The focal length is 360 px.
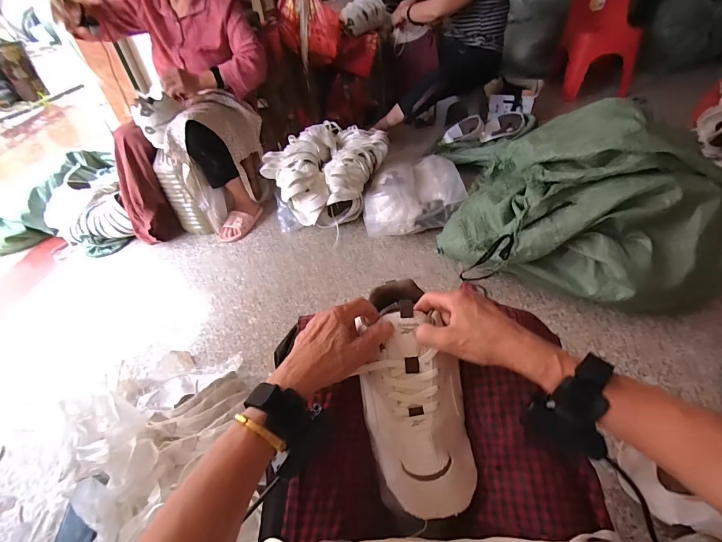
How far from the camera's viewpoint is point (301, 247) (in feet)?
4.28

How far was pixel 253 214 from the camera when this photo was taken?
144.4cm

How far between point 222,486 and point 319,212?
1051mm

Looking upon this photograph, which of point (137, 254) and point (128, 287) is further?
point (137, 254)

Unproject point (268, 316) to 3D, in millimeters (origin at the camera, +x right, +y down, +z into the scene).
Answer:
(-278, 136, 1078)

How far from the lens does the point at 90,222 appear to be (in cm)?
139.8

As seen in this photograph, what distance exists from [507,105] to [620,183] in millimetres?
1106

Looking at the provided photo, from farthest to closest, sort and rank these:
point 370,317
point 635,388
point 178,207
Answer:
1. point 178,207
2. point 370,317
3. point 635,388

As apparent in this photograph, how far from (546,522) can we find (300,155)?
1.21 meters

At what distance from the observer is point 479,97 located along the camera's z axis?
5.987ft

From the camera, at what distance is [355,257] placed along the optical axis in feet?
4.08

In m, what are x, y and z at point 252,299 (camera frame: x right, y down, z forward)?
(-0.344, 0.089, 1.141)

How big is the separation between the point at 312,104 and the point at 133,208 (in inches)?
42.67

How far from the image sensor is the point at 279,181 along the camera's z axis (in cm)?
129.7

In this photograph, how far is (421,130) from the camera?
2.02 metres

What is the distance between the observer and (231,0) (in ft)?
3.98

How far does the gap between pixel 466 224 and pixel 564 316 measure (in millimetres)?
362

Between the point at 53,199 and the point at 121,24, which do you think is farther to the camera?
the point at 53,199

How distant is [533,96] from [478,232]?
3.687 feet

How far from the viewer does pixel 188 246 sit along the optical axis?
1378 mm

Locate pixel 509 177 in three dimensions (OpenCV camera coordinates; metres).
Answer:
(0.466, -0.295, 1.129)

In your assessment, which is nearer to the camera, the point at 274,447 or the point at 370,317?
the point at 274,447

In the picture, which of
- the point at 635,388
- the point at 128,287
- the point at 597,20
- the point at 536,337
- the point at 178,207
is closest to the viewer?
the point at 635,388
